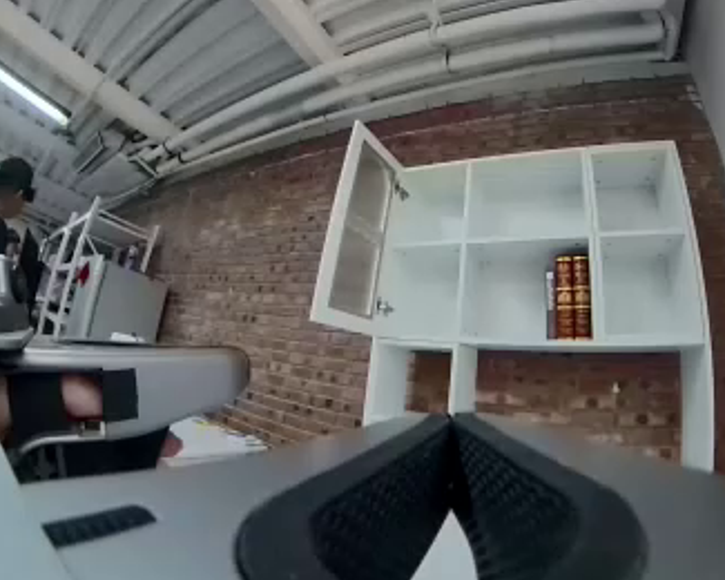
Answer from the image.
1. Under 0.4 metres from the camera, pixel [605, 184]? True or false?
False
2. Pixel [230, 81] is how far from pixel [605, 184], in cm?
About 262.6 centimetres apart.
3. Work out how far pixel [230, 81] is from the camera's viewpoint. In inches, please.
91.2 inches.
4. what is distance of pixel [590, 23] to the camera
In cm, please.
About 93.8 centimetres.
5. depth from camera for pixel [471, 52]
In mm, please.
Approximately 1261 millimetres.
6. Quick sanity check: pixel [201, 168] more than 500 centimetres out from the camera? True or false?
False
